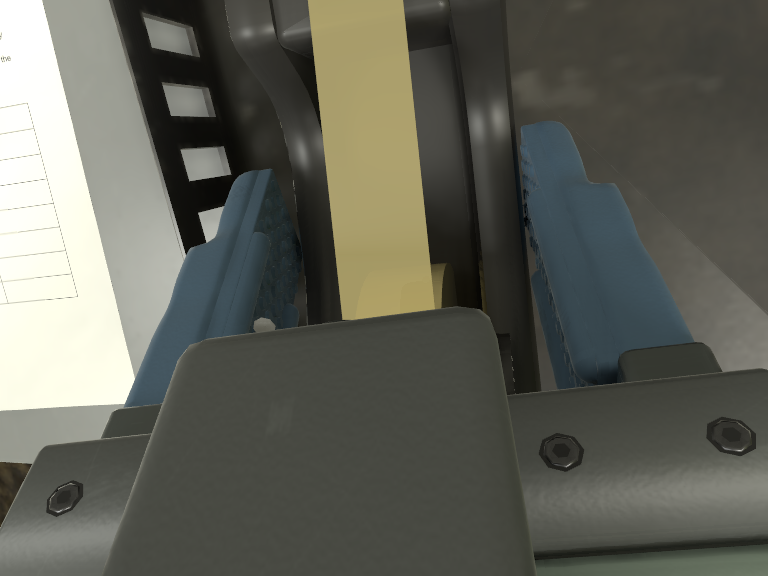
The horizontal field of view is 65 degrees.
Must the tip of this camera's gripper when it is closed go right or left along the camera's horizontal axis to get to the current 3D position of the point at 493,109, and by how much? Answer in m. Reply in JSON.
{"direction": "right", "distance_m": 0.021}

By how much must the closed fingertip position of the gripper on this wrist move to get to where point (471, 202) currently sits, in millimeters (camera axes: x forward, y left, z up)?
(2, -18, -2)

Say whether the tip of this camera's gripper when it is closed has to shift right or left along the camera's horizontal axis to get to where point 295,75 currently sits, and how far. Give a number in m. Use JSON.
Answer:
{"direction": "left", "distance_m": 0.025}

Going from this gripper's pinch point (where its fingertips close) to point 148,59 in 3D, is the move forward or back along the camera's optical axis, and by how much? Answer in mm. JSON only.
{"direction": "forward", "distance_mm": 56}

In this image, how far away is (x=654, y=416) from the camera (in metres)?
0.07

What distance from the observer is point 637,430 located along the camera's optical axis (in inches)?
2.65

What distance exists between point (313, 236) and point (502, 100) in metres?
0.06

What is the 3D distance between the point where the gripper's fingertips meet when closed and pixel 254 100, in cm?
13.3

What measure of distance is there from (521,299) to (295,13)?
0.08 metres

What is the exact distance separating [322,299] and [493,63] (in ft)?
0.23

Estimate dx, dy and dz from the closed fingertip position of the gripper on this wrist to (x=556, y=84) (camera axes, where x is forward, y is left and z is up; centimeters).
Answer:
(8.0, -6.3, 5.5)

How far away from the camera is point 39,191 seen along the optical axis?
0.30 metres

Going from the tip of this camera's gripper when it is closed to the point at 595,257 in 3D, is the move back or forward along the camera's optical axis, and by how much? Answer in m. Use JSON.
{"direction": "back", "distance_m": 0.053}

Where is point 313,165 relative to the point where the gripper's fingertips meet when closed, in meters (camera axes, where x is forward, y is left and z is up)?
(-0.003, 0.023, 0.007)

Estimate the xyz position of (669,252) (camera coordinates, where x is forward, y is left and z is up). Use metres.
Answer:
(0.243, -0.115, 0.014)

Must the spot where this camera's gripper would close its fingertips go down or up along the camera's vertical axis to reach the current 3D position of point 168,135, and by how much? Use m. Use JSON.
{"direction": "up", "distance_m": 0.030}

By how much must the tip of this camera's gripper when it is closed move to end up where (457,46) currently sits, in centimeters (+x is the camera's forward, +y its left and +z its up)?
(-2.6, -1.1, 2.8)

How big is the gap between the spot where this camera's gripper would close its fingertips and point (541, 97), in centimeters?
11.2

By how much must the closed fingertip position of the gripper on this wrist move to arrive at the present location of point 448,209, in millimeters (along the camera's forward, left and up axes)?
(3, -12, -4)

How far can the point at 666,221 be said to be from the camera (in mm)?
241
